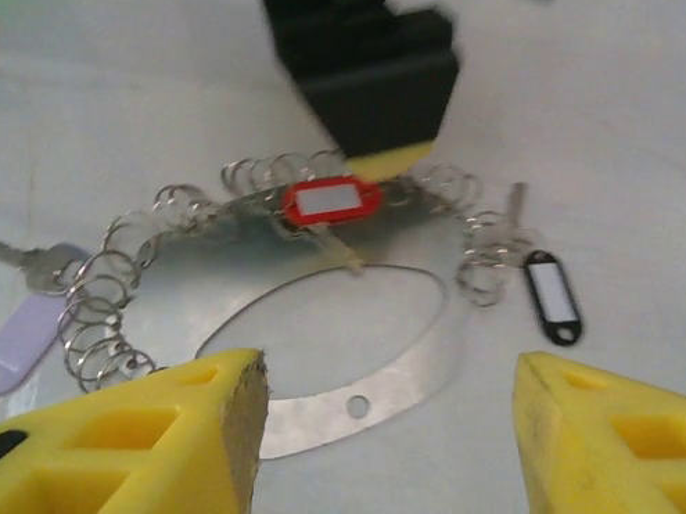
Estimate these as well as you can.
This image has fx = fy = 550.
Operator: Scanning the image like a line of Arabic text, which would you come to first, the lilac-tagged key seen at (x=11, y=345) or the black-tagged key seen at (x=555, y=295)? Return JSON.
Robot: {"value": "the black-tagged key"}
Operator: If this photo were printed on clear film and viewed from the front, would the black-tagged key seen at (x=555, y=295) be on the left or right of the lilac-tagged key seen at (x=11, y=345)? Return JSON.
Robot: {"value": "right"}
